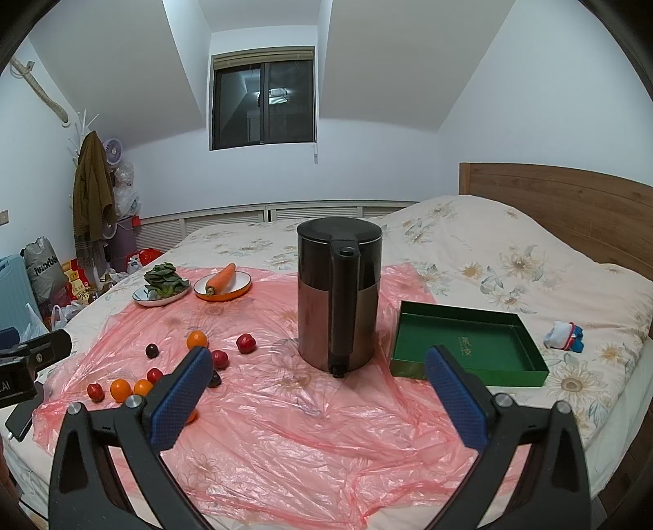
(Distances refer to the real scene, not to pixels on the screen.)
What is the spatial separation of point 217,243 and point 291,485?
1.12m

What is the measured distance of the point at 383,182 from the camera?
2.08m

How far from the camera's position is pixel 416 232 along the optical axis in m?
1.08

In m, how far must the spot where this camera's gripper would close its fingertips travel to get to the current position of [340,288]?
0.16

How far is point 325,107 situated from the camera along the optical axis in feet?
5.70

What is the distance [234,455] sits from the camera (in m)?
0.22

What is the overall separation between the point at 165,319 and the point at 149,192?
2.02 metres

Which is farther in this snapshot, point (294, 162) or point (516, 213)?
point (294, 162)

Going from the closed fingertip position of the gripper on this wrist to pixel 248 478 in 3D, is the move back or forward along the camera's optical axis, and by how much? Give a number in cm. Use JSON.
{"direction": "forward", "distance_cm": 6.1}

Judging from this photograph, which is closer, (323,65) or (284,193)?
(323,65)

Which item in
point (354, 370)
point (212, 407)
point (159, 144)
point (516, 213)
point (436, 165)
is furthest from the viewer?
point (436, 165)

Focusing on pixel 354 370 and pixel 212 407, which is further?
pixel 354 370

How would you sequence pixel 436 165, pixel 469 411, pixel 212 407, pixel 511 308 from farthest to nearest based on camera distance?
pixel 436 165
pixel 511 308
pixel 212 407
pixel 469 411

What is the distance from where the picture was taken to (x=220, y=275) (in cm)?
66.7

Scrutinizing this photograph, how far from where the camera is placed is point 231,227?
1.45 m

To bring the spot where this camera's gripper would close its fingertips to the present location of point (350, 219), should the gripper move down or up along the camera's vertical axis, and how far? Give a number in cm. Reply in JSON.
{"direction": "up", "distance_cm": 12.3}

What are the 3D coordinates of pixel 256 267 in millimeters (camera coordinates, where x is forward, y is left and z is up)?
(833, 216, 18)

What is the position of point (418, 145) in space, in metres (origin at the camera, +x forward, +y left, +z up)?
(1.958, -0.898, 1.165)

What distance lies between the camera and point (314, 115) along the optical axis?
6.139 ft

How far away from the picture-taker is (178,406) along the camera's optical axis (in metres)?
0.07

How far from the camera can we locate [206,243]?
114.0 centimetres

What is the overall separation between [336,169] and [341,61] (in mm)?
939

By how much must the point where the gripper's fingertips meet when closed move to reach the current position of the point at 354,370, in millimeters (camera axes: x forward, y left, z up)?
(267, -55, -127)

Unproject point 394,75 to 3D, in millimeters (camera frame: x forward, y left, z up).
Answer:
(1360, -543, 1456)

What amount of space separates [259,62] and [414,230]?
2.05 meters

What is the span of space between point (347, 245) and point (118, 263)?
2.23m

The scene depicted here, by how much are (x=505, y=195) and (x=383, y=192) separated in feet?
3.64
